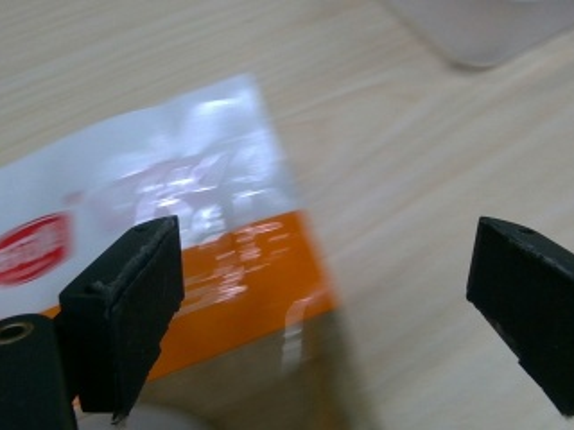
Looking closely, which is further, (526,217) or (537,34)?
(537,34)

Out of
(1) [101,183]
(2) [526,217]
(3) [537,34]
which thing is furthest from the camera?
(3) [537,34]

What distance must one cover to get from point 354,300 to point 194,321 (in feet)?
0.23

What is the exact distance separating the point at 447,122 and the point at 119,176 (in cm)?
16.3

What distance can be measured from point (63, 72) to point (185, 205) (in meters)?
0.15

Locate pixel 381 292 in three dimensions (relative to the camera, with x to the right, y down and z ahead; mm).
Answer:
(40, 33, 166)

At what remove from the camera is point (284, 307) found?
12.7 centimetres

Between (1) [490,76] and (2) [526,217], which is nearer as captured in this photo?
(2) [526,217]

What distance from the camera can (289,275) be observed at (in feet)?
0.43

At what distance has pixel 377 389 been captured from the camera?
14.9 centimetres

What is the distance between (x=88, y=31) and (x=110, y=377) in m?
0.25

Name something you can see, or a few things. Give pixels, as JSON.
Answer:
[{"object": "packet", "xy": [135, 215]}]

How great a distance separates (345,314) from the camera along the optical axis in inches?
6.39

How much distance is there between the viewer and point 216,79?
8.74 inches

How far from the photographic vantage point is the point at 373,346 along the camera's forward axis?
156 millimetres

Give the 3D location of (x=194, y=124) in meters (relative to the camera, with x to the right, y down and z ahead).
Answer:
(-0.036, -0.035, 0.153)

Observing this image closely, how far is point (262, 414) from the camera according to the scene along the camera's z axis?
14.7 centimetres

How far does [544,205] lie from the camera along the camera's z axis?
18.2cm
